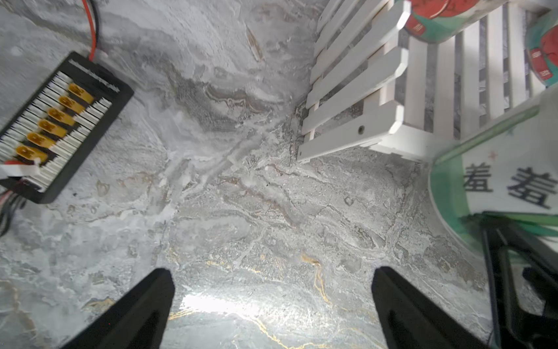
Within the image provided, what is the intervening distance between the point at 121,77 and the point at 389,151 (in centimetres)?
29.3

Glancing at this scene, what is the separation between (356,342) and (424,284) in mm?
127

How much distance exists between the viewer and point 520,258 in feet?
0.426

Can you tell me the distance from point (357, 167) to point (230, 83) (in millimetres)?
207

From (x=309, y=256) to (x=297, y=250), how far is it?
0.74 inches

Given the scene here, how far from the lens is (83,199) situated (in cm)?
23.0

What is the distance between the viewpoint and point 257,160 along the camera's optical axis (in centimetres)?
28.1

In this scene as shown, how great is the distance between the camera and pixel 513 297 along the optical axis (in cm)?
13.7

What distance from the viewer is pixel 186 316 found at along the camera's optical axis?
9.85 inches

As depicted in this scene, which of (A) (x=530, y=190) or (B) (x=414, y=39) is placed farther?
(B) (x=414, y=39)

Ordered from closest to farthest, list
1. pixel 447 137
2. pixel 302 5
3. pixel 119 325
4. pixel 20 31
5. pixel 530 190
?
pixel 119 325 → pixel 530 190 → pixel 447 137 → pixel 20 31 → pixel 302 5

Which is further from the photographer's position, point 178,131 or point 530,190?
point 178,131

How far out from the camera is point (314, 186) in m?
0.300

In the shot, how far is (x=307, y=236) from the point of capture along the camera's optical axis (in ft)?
0.961

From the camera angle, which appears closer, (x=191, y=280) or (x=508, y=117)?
(x=508, y=117)

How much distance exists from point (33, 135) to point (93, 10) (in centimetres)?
15.0

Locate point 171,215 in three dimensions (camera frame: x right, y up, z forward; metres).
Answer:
(-0.122, -0.042, 0.252)

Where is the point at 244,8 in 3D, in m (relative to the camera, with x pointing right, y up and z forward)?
(-0.048, 0.216, 0.289)

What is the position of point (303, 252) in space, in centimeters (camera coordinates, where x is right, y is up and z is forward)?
(3.1, -9.2, 29.0)

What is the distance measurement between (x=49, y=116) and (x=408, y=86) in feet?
1.124

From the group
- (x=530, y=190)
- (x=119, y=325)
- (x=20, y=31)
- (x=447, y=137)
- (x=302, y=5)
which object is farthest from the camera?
(x=302, y=5)

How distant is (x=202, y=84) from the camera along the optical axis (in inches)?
10.58

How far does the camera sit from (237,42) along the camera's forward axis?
0.284 m
